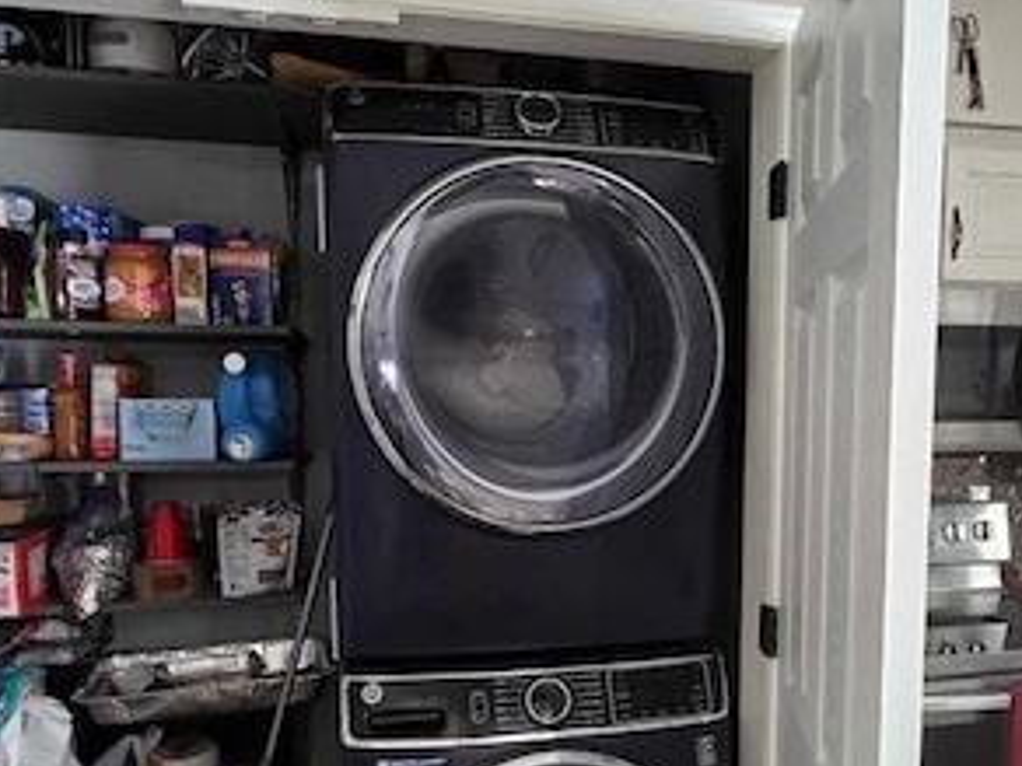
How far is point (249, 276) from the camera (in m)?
2.08
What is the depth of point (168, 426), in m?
2.07
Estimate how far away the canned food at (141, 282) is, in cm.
201.2
